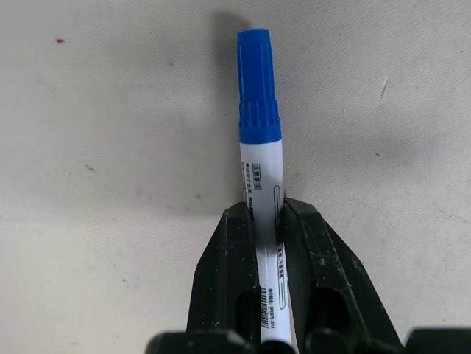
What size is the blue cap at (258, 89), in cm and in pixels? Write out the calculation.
Real size ~ 3.3 cm
Endpoints: (257, 29), (260, 143)
Size in the image = sqrt((260 - 257)**2 + (143 - 29)**2) = 114 px
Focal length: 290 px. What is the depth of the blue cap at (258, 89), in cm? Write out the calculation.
Depth = focal length * real size / size in the image = 290 * 3.3 / 114 = 8.4 cm
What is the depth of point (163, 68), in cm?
9.5
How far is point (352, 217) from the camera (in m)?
0.110
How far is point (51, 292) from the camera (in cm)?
13.7
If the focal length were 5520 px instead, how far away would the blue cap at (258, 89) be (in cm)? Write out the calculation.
Depth = focal length * real size / size in the image = 5520 * 3.3 / 114 = 159.8 cm
